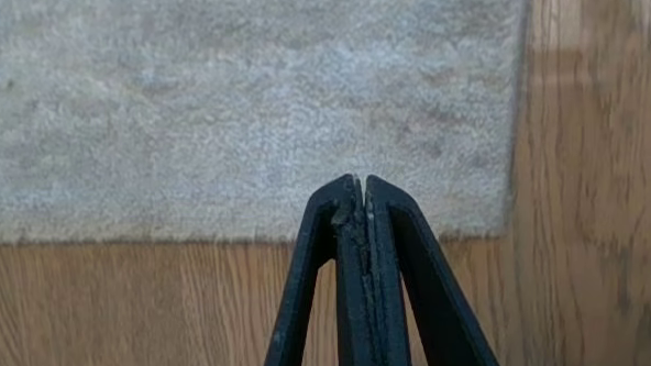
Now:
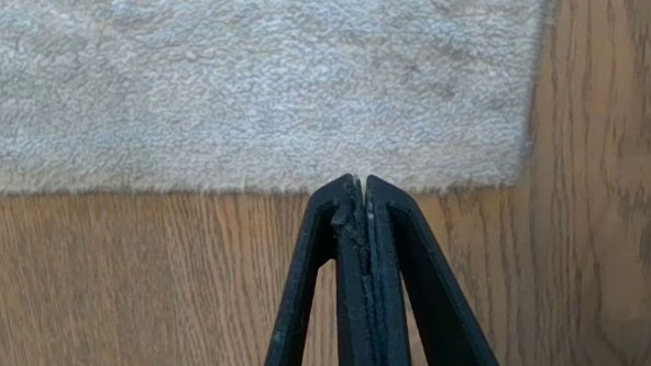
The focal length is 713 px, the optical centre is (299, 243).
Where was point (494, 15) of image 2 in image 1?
[475, 84]
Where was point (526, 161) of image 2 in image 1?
[508, 213]
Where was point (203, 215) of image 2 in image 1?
[216, 264]
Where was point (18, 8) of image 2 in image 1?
[60, 76]
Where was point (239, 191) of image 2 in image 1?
[249, 240]
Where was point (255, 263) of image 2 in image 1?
[263, 309]
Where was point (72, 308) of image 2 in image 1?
[91, 351]
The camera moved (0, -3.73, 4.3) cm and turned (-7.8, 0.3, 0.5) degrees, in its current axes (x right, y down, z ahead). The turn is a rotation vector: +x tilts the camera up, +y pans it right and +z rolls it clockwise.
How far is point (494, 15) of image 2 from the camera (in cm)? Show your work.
Same point in image 1: (475, 84)
Lens distortion: small
With the camera's turn undone = (475, 84) rotated by (7.8, -0.3, -0.5) degrees = (476, -23)
Disparity in y = -23 - 15 = -38 px
Pixels from centre = -23 - 243 = -266 px
Depth = (focal length * move down - pixels from centre * move ahead) / disparity = (713 * (-3.73) - (-266) * 4.3) / (-38) = (-2659.49 - (-1143.8)) / (-38) = -1515.69 / (-38) = 39.9 cm
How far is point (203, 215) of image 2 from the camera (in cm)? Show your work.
Same point in image 1: (216, 264)
Lens distortion: small
With the camera's turn undone = (216, 264) rotated by (7.8, -0.3, -0.5) degrees = (212, 167)
Disparity in y = 167 - 215 = -48 px
Pixels from centre = 167 - 243 = -76 px
Depth = (focal length * move down - pixels from centre * move ahead) / disparity = (713 * (-3.73) - (-76) * 4.3) / (-48) = (-2659.49 - (-326.8)) / (-48) = -2332.69 / (-48) = 48.6 cm
